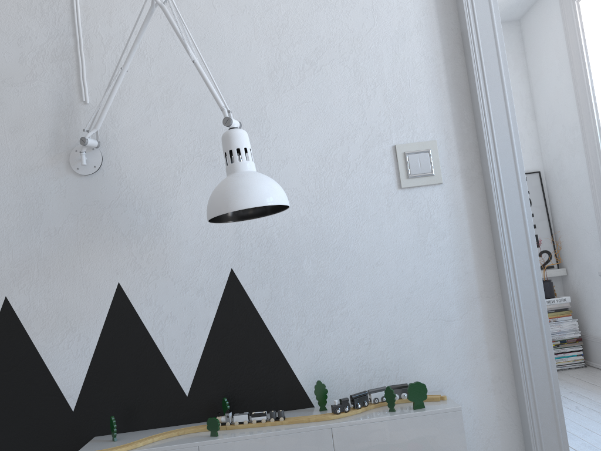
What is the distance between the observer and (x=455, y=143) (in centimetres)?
152

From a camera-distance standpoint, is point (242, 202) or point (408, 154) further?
point (408, 154)

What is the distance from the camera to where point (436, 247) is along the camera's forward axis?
1.50m

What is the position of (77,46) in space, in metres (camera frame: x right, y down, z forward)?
(-0.65, -0.53, 1.52)

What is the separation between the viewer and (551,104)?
418 centimetres

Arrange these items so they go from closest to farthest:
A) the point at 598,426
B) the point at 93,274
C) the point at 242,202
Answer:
the point at 242,202 → the point at 93,274 → the point at 598,426

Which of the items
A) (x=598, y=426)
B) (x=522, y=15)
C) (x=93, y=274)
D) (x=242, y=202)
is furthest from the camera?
(x=522, y=15)

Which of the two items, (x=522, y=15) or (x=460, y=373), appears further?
(x=522, y=15)

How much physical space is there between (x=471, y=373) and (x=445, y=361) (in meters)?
0.08

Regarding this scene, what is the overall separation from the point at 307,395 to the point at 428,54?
1.05 metres

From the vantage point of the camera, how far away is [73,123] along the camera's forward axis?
4.93 ft

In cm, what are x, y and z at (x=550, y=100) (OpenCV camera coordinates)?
(201, -104, 419)

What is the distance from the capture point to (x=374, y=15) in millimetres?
1550

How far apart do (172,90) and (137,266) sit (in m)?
0.52

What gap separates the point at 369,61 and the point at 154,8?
2.03ft

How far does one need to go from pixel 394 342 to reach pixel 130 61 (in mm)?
1064

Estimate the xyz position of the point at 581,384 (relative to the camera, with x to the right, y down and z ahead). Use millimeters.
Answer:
(1918, 1057, 3547)

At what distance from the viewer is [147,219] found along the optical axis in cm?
148

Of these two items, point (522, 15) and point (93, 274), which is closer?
point (93, 274)

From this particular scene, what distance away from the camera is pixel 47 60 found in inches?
59.7

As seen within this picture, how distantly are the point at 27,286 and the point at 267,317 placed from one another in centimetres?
68

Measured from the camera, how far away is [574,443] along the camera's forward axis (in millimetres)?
2560

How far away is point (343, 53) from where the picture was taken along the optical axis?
1538 millimetres
